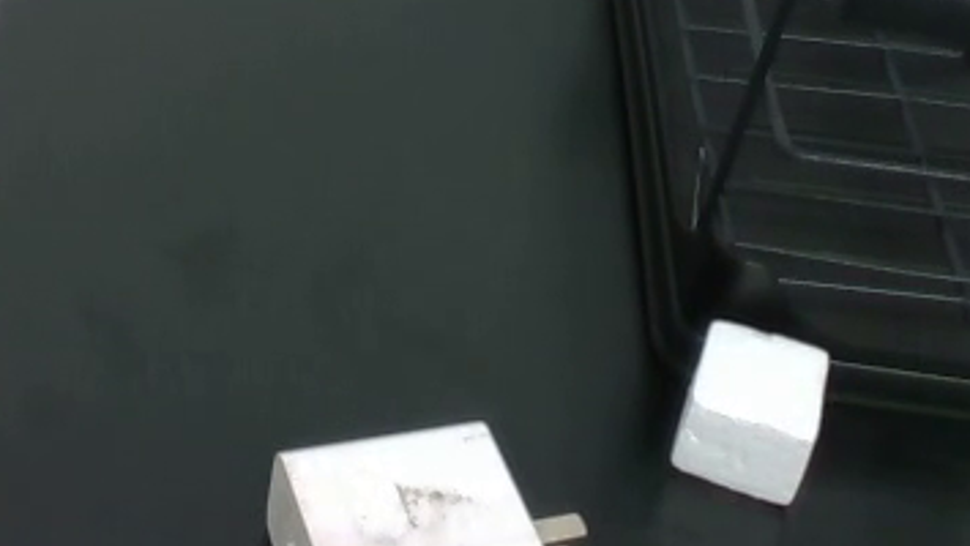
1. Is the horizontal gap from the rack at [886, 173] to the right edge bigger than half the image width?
no
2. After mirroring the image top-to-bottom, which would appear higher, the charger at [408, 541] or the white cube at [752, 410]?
the charger
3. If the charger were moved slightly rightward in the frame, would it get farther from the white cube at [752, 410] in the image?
no
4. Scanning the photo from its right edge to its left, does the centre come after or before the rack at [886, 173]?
after
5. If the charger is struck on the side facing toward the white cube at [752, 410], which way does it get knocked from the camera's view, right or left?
left
